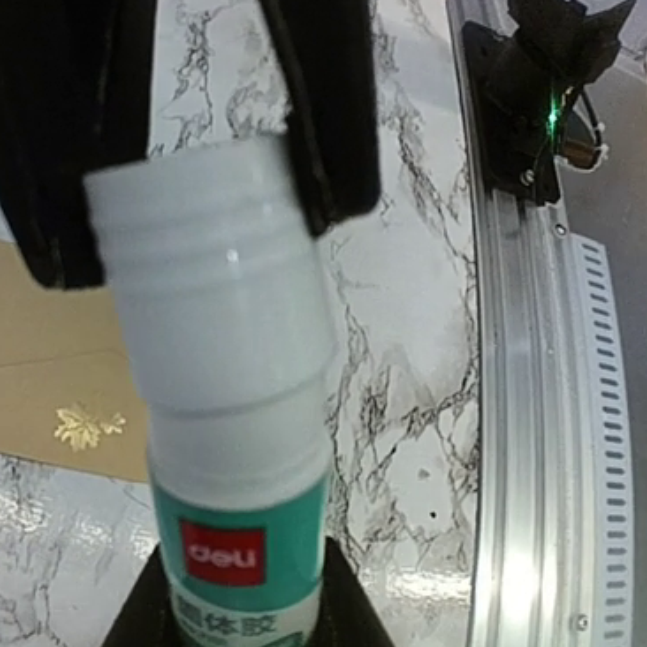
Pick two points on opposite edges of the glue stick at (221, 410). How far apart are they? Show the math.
Actual size ≈ 1.6 cm
Endpoints: (149, 426), (324, 389)
Size in pixels = √((324 − 149)² + (426 − 389)²) = 179 px
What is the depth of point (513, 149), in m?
0.420
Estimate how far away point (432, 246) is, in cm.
36.8
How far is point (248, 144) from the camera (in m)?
0.044
